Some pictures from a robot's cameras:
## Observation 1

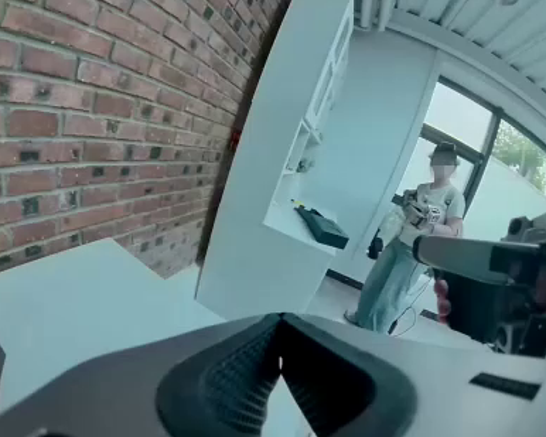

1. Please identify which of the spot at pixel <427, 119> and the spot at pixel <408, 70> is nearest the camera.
spot at pixel <408, 70>
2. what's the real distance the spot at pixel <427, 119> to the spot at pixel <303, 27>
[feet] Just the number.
6.5
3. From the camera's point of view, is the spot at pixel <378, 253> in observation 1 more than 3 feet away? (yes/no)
Yes
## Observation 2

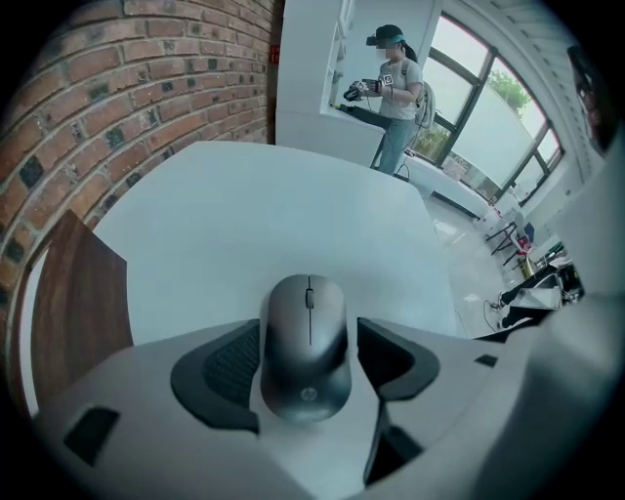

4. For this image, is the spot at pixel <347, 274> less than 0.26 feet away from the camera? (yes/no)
No
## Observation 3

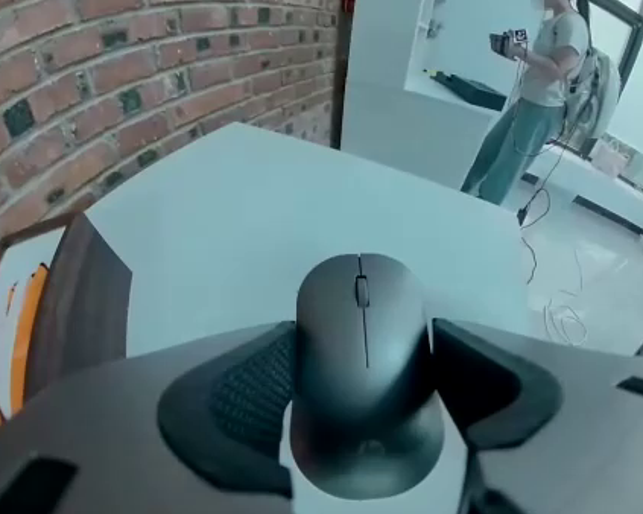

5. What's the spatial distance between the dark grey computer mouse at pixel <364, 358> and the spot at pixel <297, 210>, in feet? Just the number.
0.8
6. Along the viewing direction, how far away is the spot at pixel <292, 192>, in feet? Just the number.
1.0
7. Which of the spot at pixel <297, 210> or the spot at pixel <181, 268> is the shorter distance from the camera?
spot at pixel <181, 268>
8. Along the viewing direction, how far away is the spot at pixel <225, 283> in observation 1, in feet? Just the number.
3.7
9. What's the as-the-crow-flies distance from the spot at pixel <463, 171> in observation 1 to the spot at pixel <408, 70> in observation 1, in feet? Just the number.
4.3
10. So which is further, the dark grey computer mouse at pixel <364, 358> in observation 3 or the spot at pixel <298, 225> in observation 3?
spot at pixel <298, 225> in observation 3
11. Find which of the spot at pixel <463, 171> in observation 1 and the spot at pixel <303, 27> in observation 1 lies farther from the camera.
spot at pixel <463, 171> in observation 1
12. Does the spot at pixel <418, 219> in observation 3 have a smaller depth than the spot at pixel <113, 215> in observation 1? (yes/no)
Yes
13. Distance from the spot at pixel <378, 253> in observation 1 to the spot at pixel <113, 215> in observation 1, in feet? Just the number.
7.5
